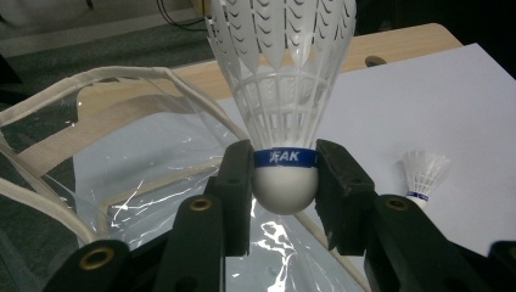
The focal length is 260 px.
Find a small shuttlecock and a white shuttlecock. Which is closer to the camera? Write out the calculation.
Small shuttlecock: pixel (424, 175), depth ≈ 35.3 cm
White shuttlecock: pixel (282, 73), depth ≈ 7.3 cm
Depths: 7.3 < 35.3
Closer: white shuttlecock
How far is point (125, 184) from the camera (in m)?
0.334
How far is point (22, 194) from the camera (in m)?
0.172
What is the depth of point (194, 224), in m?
0.063
